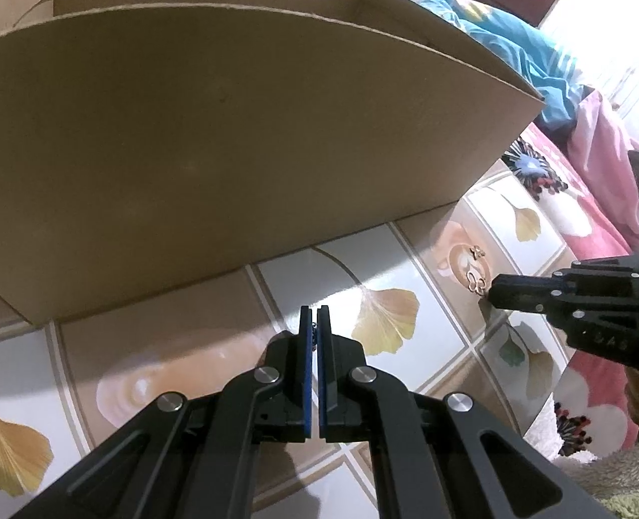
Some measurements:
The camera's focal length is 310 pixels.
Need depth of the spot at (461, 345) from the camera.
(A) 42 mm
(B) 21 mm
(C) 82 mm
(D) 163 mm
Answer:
D
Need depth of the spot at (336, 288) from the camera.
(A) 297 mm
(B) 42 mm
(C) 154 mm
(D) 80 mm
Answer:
C
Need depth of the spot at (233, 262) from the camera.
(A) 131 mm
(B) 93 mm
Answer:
A
